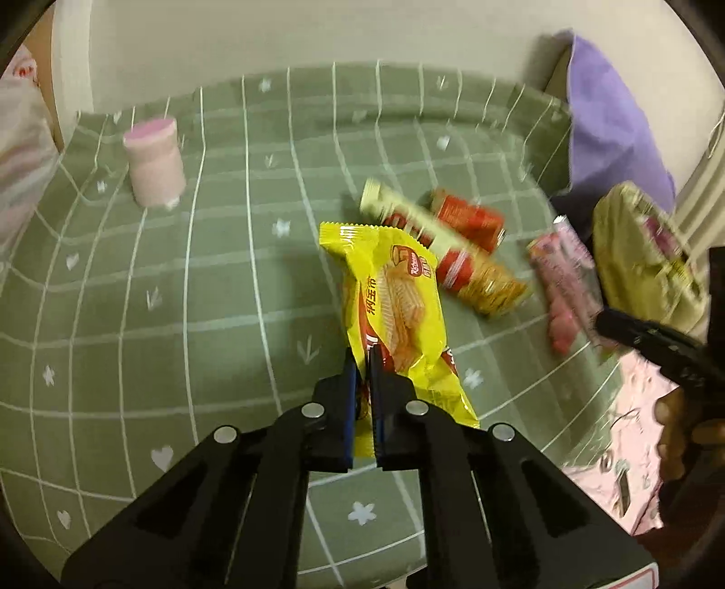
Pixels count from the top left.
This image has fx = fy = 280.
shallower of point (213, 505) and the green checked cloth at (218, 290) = point (213, 505)
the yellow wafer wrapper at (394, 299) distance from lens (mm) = 135
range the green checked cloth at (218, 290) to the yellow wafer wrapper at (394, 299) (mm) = 111
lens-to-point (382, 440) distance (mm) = 70
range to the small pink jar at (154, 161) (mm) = 159
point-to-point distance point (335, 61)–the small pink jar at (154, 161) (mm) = 210
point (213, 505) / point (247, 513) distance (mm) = 9
